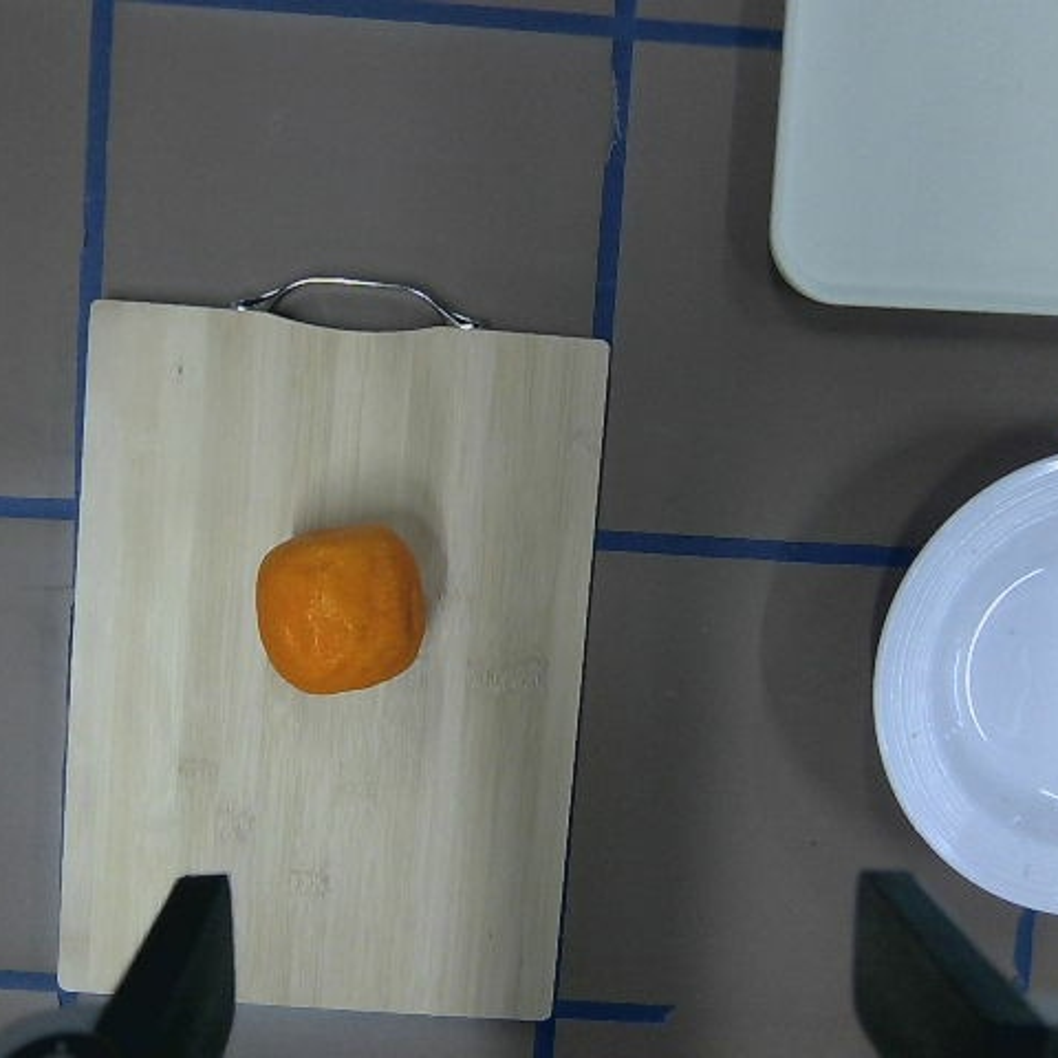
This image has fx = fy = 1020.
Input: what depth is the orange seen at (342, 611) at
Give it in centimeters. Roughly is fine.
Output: 42 centimeters.
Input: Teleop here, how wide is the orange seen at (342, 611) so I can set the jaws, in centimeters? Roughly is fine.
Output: Roughly 7 centimeters.
